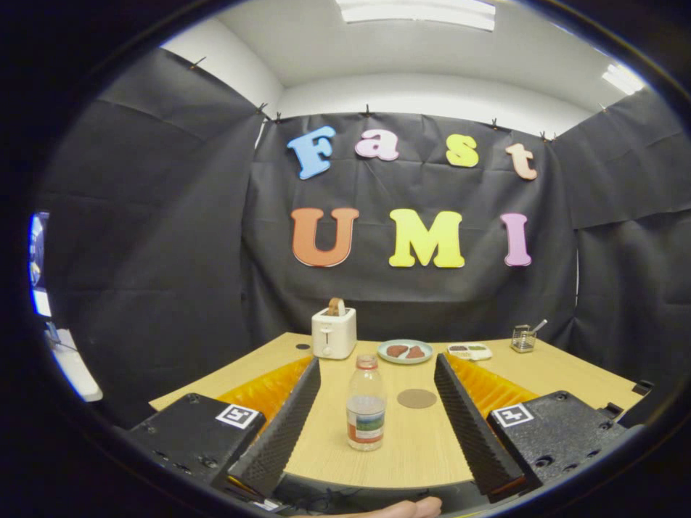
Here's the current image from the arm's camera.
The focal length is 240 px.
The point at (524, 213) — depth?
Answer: about 0.939 m
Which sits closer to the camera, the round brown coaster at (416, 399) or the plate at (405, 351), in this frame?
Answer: the round brown coaster
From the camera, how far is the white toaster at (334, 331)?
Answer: about 0.715 m
